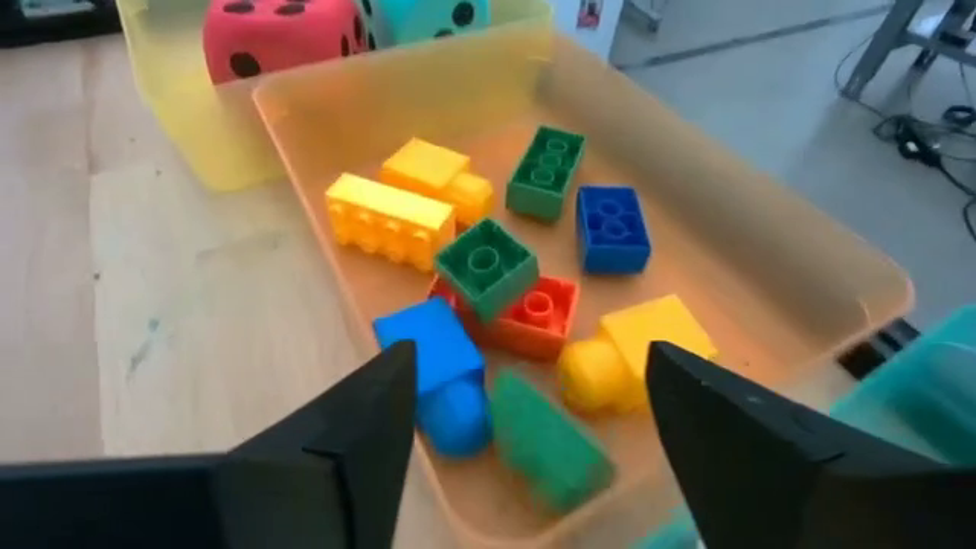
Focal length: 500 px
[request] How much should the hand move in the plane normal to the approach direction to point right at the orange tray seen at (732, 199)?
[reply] Right by 10.6 cm / up by 0.7 cm.
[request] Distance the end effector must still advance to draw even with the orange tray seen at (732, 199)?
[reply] 14.1 cm.
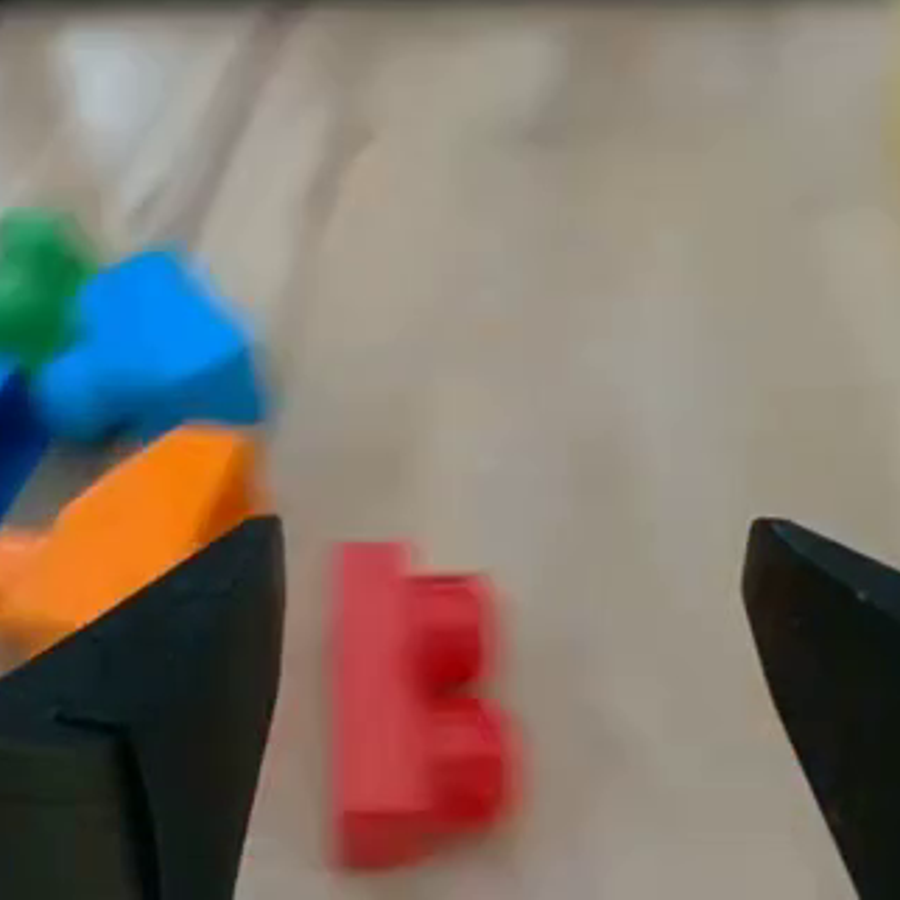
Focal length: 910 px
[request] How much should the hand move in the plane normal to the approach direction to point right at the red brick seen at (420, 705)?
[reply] Left by 1.4 cm / down by 6.8 cm.
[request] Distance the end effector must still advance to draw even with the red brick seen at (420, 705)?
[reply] 5.7 cm.
